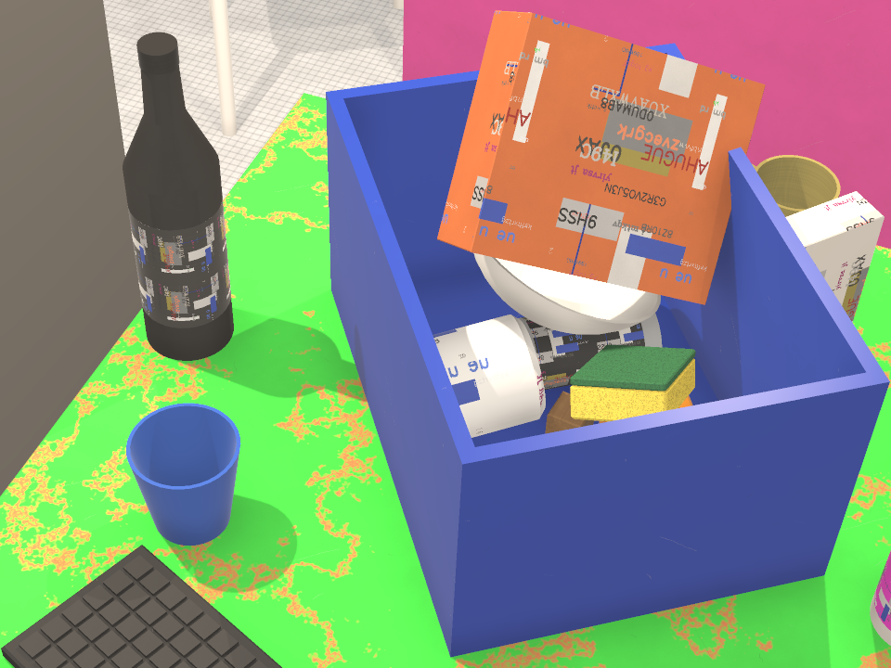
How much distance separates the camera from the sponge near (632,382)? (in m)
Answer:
1.15 m
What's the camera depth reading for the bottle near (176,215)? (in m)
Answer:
1.26 m
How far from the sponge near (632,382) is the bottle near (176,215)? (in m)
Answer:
0.38 m
